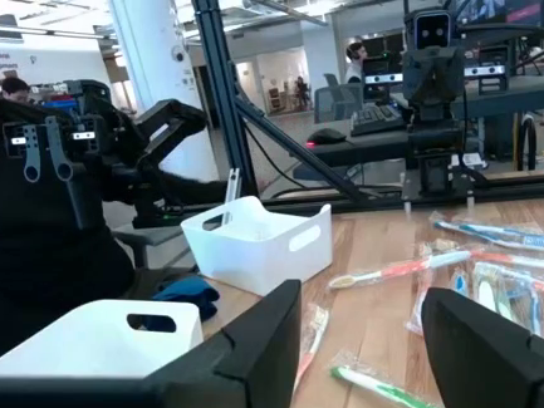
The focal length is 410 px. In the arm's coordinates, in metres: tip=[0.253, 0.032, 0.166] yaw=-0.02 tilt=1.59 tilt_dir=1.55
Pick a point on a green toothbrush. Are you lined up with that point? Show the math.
Green toothbrush: at (387, 392)
Where the gripper would land, going straight down: below the picture
Error right in the picture ~ 0.011 m
Error up in the picture ~ 0.157 m
Picture right, in the arm's axes = (cos(yaw), sin(yaw)) = (cos(-0.02), sin(-0.02)) = (1.000, -0.020)
Picture up, in the arm's axes = (-sin(yaw), cos(yaw)) = (0.020, 1.000)
Move = error right * picture right + error up * picture up = 0.011 * (1.000, -0.020) + 0.157 * (0.020, 1.000) = (0.014, 0.157) m
Target = tip + move = (0.253, 0.032) + (0.014, 0.157) = (0.267, 0.189) m
Distance to move = sqrt(0.014**2 + 0.157**2) = 0.158 m
Lined up (within 0.02 m)? 0.158 >= 0.02, so no
